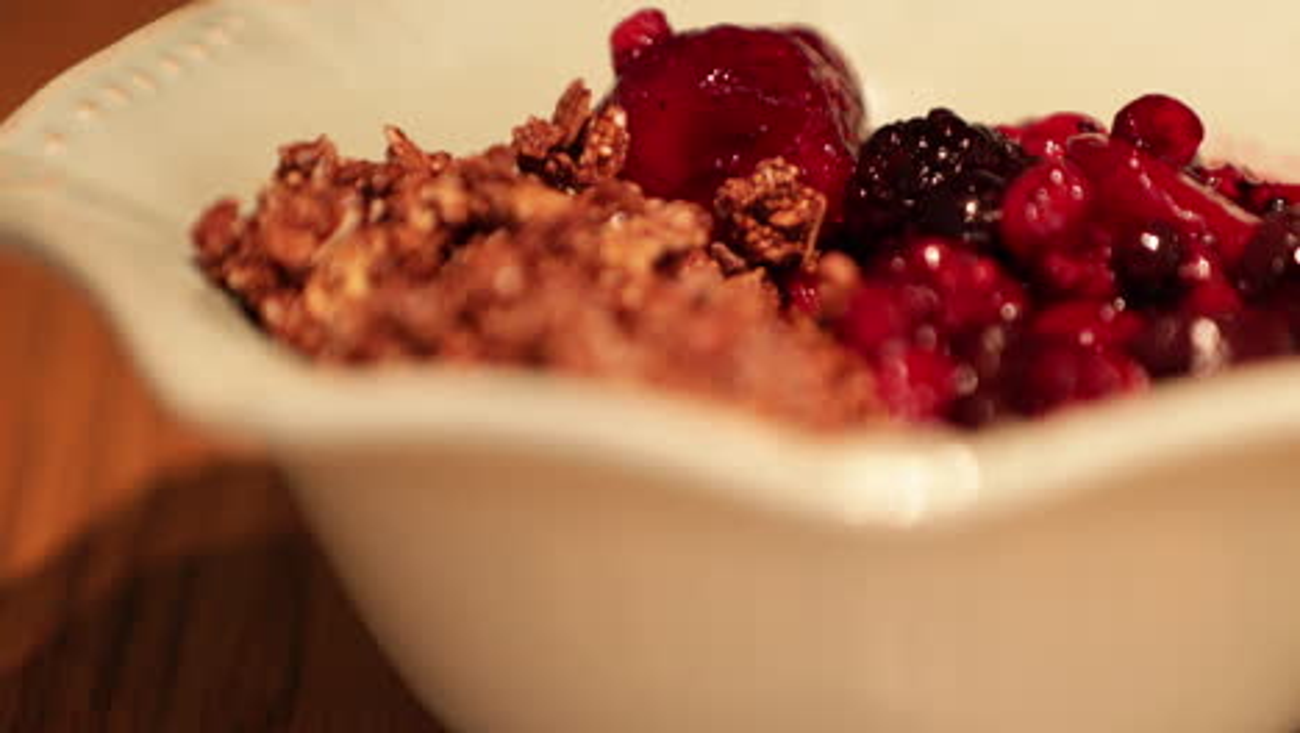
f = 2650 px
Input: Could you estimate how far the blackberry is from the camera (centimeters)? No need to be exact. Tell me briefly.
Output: 32 cm or so.
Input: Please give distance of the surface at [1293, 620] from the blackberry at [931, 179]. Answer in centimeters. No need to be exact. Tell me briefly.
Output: 7 cm
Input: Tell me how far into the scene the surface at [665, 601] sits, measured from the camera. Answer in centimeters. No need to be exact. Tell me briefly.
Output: The camera is 26 cm from the surface at [665, 601].
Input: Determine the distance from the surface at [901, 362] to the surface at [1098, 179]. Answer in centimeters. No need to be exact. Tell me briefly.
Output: roughly 5 cm
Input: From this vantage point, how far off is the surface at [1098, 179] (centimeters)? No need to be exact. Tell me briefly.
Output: It's about 32 cm away.
